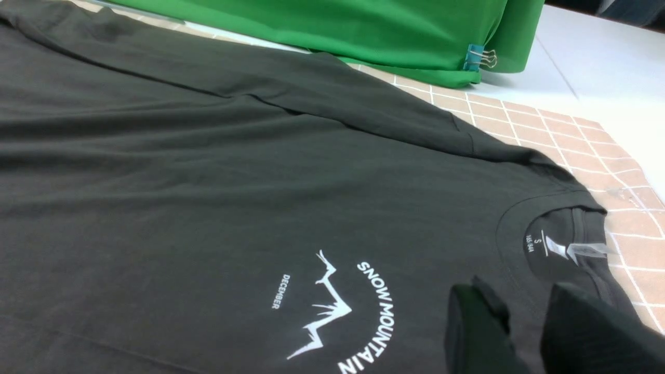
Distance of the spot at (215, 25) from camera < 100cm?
yes
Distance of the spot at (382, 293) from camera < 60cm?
yes
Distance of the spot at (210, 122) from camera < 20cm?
no
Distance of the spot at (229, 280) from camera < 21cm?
no
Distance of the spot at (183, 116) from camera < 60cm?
yes
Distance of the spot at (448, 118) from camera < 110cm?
yes
